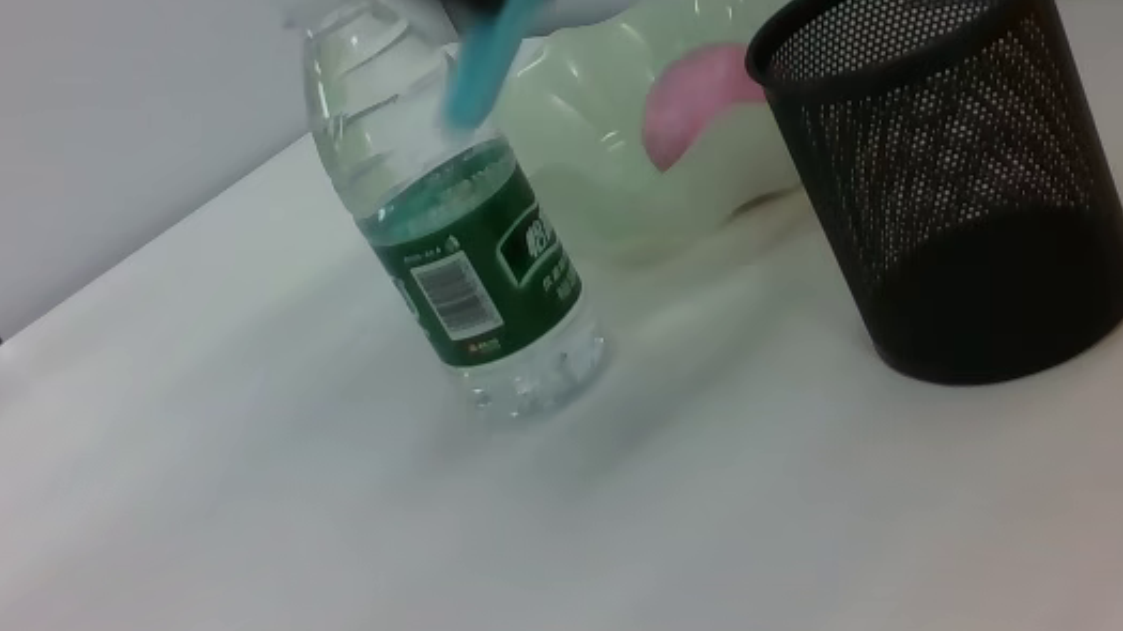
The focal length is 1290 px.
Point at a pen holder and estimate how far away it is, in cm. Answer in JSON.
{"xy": [920, 80], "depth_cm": 32.5}
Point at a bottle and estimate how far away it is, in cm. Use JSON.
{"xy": [441, 199], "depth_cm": 42.4}
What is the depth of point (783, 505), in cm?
36.2
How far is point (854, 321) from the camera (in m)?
0.42
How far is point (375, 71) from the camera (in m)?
0.41
